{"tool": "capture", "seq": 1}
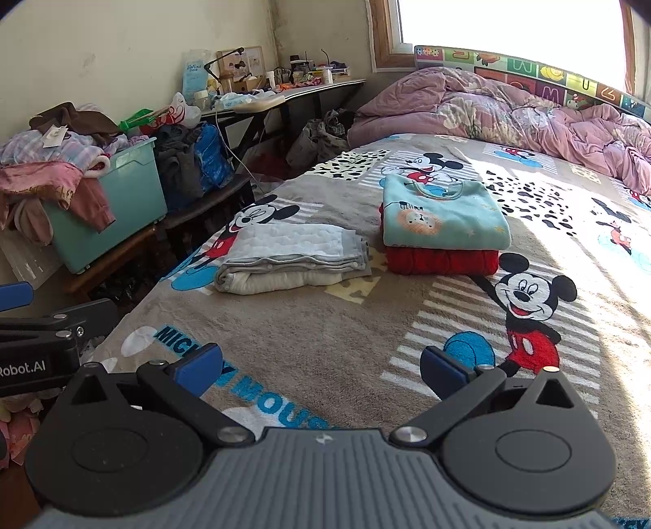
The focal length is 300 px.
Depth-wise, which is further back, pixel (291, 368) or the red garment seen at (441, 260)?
The red garment seen at (441, 260)

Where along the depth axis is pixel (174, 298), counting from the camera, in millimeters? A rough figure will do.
508 mm

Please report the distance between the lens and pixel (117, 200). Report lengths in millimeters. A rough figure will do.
830 mm

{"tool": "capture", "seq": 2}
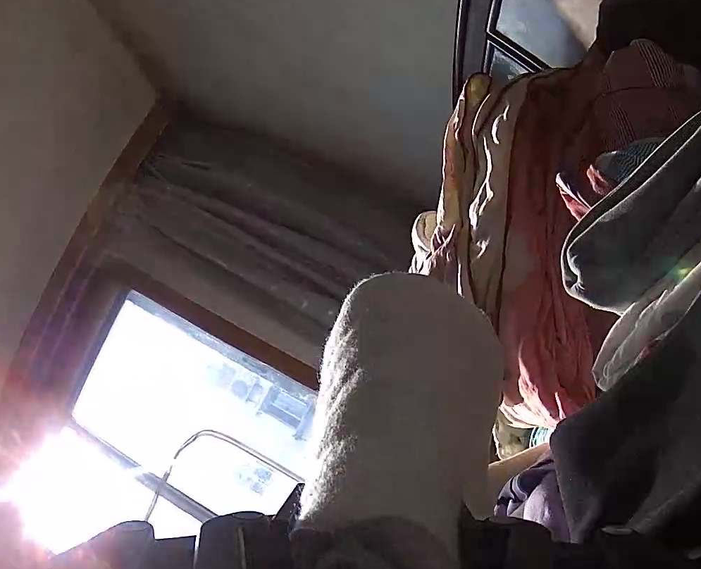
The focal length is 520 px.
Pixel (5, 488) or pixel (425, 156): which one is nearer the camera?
Pixel (425, 156)

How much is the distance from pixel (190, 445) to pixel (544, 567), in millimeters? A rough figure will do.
2150 mm

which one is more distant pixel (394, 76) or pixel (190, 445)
Pixel (190, 445)

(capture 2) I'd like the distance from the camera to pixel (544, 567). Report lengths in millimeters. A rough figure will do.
69 mm

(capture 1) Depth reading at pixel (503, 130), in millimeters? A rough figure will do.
1046 mm

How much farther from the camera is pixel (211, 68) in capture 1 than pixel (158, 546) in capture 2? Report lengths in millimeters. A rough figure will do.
1214 mm

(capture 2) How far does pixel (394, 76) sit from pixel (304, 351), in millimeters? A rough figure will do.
1119 mm

